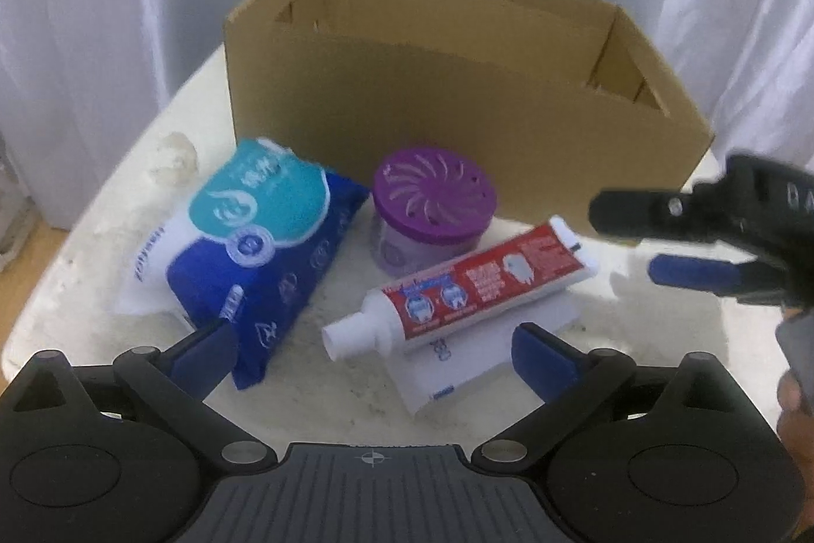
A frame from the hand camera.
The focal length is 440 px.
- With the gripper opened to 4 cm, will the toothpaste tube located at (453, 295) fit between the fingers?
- yes
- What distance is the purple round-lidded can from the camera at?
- 21.5 cm
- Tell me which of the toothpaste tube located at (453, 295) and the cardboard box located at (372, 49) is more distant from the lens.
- the cardboard box
